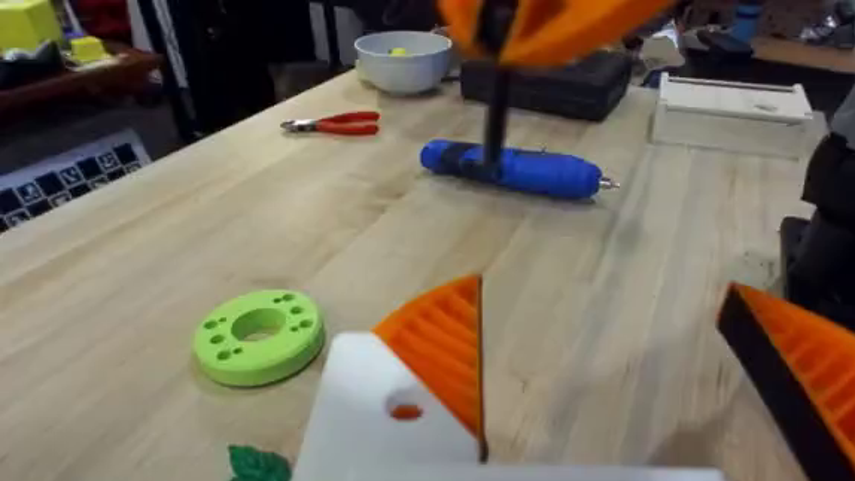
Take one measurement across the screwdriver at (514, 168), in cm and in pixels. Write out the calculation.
Real size ≈ 22.7 cm
Edges: (422, 153), (619, 185)
Size in pixels = √((619 − 422)² + (185 − 153)²) = 200 px
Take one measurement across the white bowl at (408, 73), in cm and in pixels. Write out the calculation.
Real size ≈ 13.6 cm
Edges: (359, 62), (449, 62)
Size in pixels = 449 − 359 = 90 px
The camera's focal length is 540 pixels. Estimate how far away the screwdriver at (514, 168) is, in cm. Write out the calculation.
Depth = focal length × real size ÷ size in pixels = 540 × 22.7 ÷ 200 = 61.3 cm
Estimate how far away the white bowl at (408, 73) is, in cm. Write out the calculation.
Depth = focal length × real size ÷ size in pixels = 540 × 13.6 ÷ 90 = 81.6 cm
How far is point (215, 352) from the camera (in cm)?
37.3
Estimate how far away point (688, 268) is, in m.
0.494
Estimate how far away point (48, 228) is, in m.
0.536
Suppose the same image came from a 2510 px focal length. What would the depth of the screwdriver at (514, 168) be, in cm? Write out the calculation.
Depth = focal length × real size ÷ size in pixels = 2510 × 22.7 ÷ 200 = 284.9 cm
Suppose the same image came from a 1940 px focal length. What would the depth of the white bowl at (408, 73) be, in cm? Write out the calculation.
Depth = focal length × real size ÷ size in pixels = 1940 × 13.6 ÷ 90 = 293.2 cm
